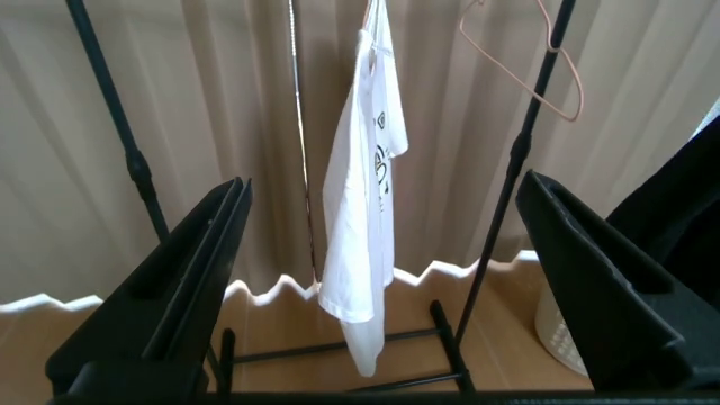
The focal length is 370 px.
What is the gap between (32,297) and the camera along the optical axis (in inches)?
51.73

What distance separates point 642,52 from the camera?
3.456 feet

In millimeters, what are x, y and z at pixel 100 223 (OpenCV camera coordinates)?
(-779, 69, 1120)

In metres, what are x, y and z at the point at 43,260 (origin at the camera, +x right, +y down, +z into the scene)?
(-1.031, 0.198, 1.209)

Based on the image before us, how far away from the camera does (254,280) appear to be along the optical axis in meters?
1.356

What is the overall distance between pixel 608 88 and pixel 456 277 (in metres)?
0.838

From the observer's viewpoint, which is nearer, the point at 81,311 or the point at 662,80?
the point at 662,80

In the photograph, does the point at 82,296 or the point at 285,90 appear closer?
the point at 285,90

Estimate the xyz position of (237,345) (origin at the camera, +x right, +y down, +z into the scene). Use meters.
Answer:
(-0.402, 0.497, 1.256)

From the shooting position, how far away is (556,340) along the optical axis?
116.5 centimetres

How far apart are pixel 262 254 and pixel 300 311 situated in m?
0.258

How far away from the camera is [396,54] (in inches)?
37.39

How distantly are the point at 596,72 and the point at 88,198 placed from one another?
1.517 meters

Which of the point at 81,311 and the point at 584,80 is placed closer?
the point at 584,80

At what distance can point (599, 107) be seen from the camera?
1141mm

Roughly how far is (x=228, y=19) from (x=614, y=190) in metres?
1.457

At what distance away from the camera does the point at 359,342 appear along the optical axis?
739mm

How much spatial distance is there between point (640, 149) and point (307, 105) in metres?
1.179

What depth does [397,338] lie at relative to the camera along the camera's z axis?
4.128 ft

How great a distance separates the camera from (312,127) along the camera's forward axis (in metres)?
1.029

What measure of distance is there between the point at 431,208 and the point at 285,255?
545 mm
